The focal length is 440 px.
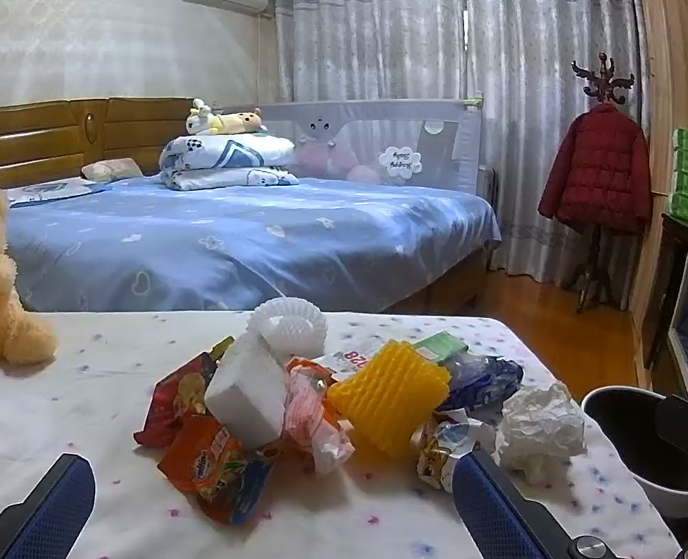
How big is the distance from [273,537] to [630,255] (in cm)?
249.9

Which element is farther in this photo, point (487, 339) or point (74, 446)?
point (487, 339)

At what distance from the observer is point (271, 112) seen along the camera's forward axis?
2.355 metres

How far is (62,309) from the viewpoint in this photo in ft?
2.160

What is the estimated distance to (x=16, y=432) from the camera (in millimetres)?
281

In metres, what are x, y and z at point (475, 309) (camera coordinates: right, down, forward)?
(0.595, 0.124, 1.951)

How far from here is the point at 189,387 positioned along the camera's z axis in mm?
298

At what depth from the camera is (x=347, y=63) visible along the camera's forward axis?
104.93 inches

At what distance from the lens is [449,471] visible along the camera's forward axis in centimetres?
27.4

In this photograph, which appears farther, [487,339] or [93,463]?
[487,339]

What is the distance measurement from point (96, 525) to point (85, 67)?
7.532 ft

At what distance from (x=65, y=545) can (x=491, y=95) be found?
2.687m

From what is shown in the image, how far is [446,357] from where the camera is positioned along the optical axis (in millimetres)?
369

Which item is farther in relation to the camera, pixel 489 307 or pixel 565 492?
pixel 489 307

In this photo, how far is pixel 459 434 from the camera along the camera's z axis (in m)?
0.289

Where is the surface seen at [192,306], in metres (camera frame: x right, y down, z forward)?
(-0.207, 0.035, 0.589)

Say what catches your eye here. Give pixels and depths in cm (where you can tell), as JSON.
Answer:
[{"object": "white foam block", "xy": [245, 393], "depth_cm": 26.8}, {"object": "yellow foam net", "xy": [386, 406]}, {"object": "red snack wrapper", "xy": [222, 466], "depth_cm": 25.6}, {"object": "blue bed", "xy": [240, 244], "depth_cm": 72.6}]

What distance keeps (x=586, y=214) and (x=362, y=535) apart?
221.2 cm
